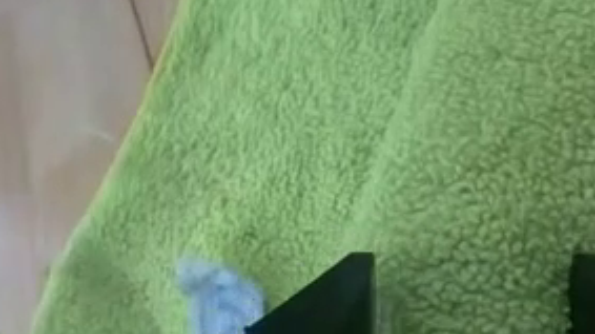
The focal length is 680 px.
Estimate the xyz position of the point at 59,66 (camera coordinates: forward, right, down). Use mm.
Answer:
(246, -78, -34)

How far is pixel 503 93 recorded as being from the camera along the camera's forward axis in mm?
125

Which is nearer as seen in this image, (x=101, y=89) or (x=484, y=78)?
(x=484, y=78)

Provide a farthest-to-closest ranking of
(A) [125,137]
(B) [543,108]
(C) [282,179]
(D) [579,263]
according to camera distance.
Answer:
1. (A) [125,137]
2. (C) [282,179]
3. (B) [543,108]
4. (D) [579,263]

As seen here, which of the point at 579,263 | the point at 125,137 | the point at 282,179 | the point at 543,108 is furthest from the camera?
the point at 125,137

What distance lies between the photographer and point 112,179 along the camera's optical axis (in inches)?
7.54

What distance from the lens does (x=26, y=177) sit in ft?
0.72

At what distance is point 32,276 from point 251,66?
3.17 inches

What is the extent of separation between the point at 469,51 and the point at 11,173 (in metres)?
0.15

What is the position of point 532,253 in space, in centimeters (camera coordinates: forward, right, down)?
(10.9, 3.9, 1.4)

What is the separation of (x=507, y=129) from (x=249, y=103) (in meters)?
0.08

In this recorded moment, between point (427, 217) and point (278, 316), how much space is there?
0.147 ft

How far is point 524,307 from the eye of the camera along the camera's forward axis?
0.348ft

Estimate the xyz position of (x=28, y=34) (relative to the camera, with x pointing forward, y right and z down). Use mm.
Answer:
(268, -96, -49)

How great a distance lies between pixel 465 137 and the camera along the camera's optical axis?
0.12 metres

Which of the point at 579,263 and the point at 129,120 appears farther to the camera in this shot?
the point at 129,120

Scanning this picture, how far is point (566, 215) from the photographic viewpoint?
0.360 ft

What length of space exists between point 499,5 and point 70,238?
125mm

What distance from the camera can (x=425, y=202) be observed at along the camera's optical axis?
12.0cm

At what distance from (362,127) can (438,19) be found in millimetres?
32

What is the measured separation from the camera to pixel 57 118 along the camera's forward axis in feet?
0.75

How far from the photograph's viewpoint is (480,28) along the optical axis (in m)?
0.13

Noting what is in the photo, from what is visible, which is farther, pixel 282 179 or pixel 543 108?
pixel 282 179
